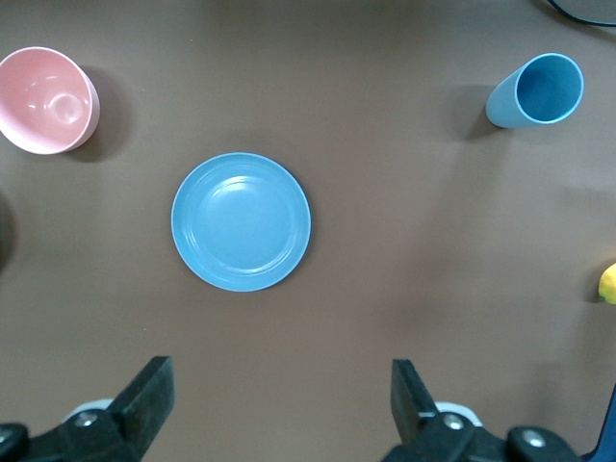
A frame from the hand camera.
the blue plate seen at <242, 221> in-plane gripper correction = 9 cm to the left, then 3 cm up
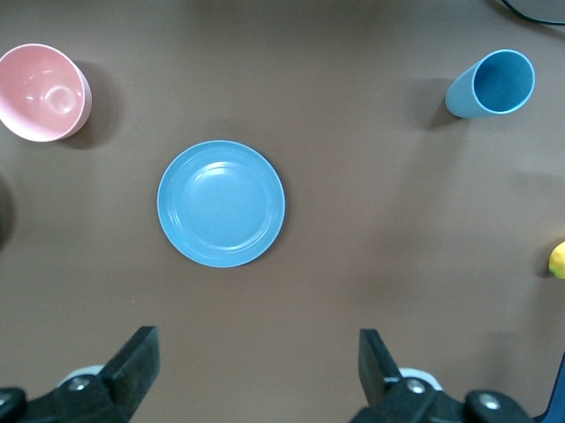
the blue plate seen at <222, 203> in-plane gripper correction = 9 cm to the left, then 3 cm up
